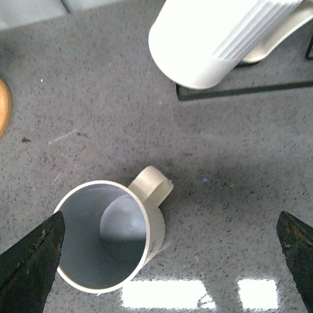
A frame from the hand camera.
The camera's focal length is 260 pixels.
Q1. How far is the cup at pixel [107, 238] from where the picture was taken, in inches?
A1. Close to 11.2 inches.

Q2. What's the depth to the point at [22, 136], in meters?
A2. It's roughly 0.339 meters from the lens.

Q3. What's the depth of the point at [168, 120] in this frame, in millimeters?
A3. That's 305 millimeters.

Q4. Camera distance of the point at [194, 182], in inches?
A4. Around 11.1 inches.

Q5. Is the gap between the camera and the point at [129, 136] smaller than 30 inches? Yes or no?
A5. Yes

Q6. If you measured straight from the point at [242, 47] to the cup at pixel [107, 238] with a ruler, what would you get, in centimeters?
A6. Approximately 22.5 centimeters.

